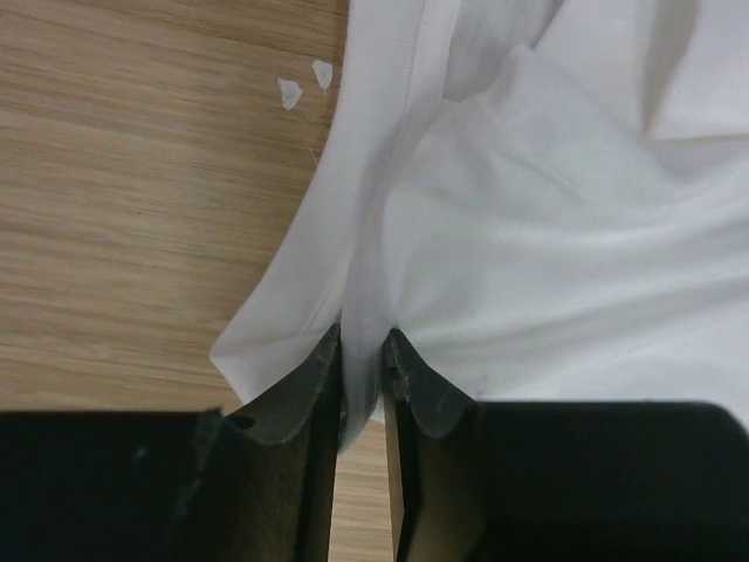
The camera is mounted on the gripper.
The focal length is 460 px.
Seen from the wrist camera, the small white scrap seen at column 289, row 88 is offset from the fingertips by 2.0 centimeters left.
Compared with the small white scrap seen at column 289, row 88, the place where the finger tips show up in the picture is lower.
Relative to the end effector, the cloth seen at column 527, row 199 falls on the right.
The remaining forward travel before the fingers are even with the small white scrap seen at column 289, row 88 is 3.8 centimeters.
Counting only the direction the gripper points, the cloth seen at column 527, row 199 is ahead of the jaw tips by 2.4 centimeters.
